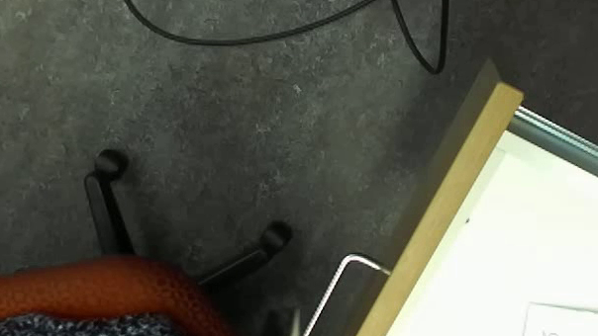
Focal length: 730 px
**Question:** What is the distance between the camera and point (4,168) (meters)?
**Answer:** 1.53 m

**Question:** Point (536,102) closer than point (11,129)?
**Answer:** Yes

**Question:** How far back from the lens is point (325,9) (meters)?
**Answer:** 1.29 m

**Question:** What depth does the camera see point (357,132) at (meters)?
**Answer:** 1.33 m

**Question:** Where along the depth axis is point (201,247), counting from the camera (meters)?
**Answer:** 1.46 m

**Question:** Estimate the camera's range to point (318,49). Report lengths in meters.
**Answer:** 1.31 m

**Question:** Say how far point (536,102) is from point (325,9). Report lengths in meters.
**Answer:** 0.40 m

